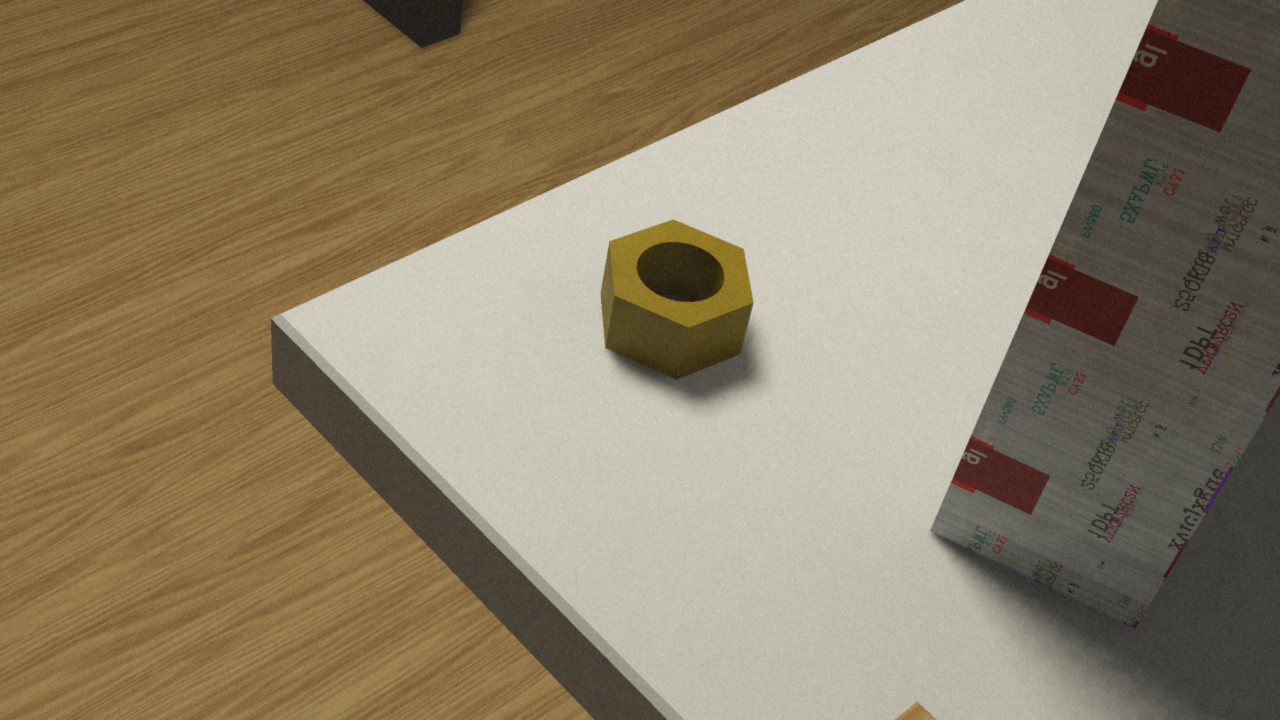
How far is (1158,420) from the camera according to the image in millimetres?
360

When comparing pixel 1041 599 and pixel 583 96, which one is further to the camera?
pixel 583 96

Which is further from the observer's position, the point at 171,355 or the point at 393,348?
the point at 171,355

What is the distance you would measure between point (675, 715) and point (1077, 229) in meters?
0.140

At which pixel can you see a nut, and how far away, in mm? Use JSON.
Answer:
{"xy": [686, 276], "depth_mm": 459}

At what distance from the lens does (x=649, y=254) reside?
0.450m

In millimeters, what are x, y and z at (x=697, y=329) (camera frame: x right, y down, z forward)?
(15, -8, 430)

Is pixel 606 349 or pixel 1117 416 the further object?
pixel 606 349

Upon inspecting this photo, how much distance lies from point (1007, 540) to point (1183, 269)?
3.82 inches

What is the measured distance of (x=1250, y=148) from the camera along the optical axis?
31.2 cm

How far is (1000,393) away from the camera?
37.7 cm

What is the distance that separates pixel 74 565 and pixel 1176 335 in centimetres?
99.7

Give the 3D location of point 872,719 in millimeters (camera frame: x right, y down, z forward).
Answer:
(54, 84, 372)

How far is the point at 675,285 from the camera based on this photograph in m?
0.462

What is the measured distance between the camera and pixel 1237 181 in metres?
0.317

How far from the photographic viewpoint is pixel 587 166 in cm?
159.2

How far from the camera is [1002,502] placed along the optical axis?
1.302 ft

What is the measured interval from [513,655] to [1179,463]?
0.859 m
